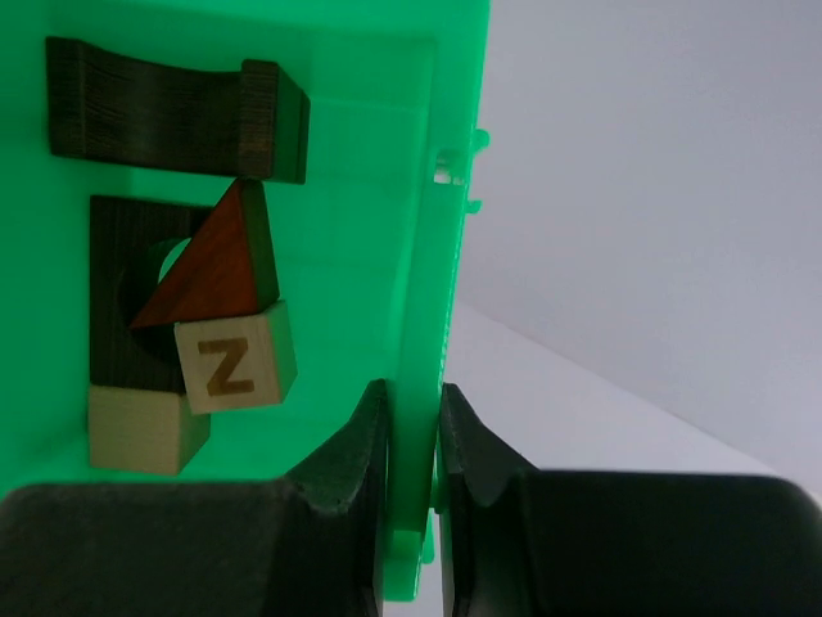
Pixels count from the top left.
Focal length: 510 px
If a banner gradually covered the image from the bottom up, which of the reddish-brown triangle or the dark brown arch block located at (x=175, y=120) would be hidden first? The reddish-brown triangle
Which border of the image, left or right, is farther from the reddish-brown triangle? Right
When handing tools across in bottom-to-top image order, which of the reddish-brown triangle or the plain tan cube located at (x=141, y=431) passes over last? The reddish-brown triangle
